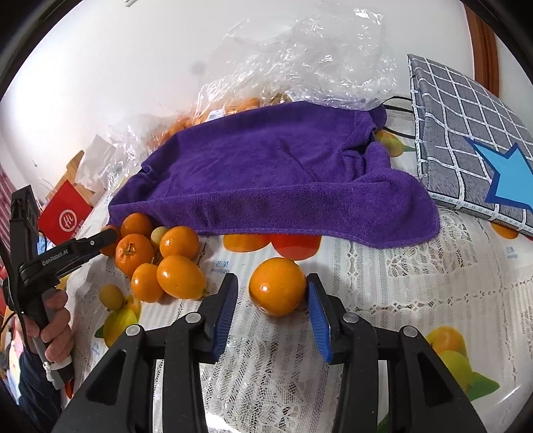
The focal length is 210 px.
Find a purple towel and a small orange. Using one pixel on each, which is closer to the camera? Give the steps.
Purple towel: pixel (296, 167), depth ≈ 19.6 cm
Small orange: pixel (276, 286), depth ≈ 10.1 cm
Comparison: 10.1 < 19.6
Closer to the camera: small orange
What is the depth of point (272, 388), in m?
0.089
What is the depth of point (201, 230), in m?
0.183
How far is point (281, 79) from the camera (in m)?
0.298
